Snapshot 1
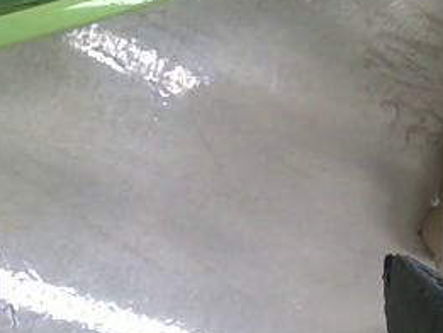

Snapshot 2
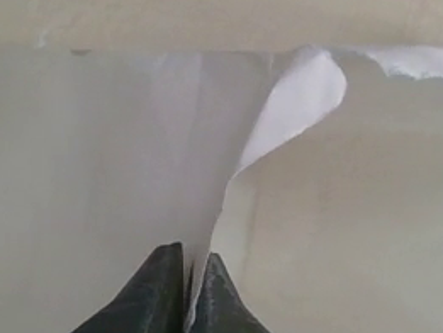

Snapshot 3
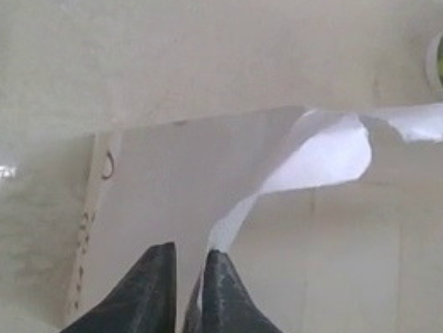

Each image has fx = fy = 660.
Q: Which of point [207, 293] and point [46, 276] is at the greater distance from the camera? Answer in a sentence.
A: Ranking point [207, 293] and point [46, 276] by depth, the farther comes out as point [46, 276].
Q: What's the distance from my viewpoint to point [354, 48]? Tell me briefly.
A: The range from the camera to point [354, 48] is 0.46 m.
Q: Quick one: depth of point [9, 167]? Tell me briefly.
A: The z-distance from the camera to point [9, 167] is 0.35 m.
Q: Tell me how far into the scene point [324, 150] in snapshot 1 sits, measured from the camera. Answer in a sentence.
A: The camera sees point [324, 150] in snapshot 1 at a depth of 0.31 m.
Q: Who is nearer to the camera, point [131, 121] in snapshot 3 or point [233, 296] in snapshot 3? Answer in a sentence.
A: Of point [131, 121] in snapshot 3 and point [233, 296] in snapshot 3, nearest the camera position is point [233, 296] in snapshot 3.
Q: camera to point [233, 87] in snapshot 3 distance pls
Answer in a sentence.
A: In camera coordinates, point [233, 87] in snapshot 3 has a depth of 0.41 m.
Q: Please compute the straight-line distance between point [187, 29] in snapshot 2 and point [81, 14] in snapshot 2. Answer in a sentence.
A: Measured point to point, point [187, 29] in snapshot 2 and point [81, 14] in snapshot 2 are 0.07 m apart.
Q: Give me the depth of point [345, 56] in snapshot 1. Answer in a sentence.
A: The distance from the camera to point [345, 56] in snapshot 1 is 0.31 m.
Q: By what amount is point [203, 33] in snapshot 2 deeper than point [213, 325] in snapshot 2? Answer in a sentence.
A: Behind point [213, 325] in snapshot 2, at a greater camera distance, sits point [203, 33] in snapshot 2, by 0.35 m.
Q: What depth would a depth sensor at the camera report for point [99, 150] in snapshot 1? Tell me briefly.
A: The depth at point [99, 150] in snapshot 1 is 0.28 m.
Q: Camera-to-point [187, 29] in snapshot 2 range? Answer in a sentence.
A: The z-distance from the camera to point [187, 29] in snapshot 2 is 0.44 m.
